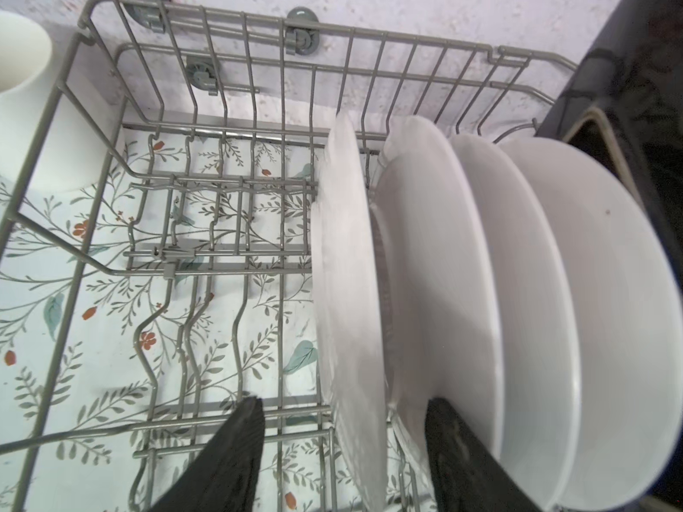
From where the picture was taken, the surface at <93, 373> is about 213 millimetres away.
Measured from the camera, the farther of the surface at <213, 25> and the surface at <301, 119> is the surface at <301, 119>.
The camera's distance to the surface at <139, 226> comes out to 253 millimetres.
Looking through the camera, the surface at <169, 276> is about 232 millimetres away.
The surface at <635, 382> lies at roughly 96 millimetres from the camera.
